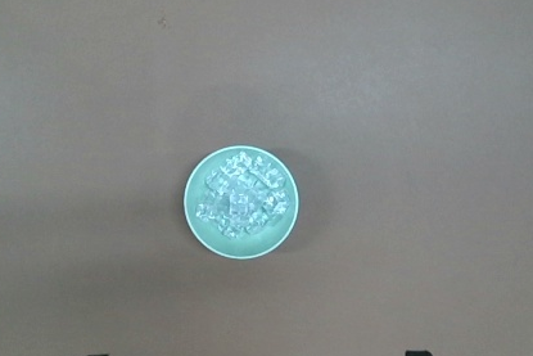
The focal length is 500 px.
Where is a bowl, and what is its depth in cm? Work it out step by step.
Location: (197, 220)
Edge pixels: (184, 202), (298, 202)
Size in pixels = 298 − 184 = 114 px
Real size ≈ 13.6 cm
Depth = focal length × real size ÷ size in pixels = 500 × 13.6 ÷ 114 = 59.6 cm
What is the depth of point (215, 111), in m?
0.627
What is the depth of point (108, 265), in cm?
64.4
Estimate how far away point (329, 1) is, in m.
0.615
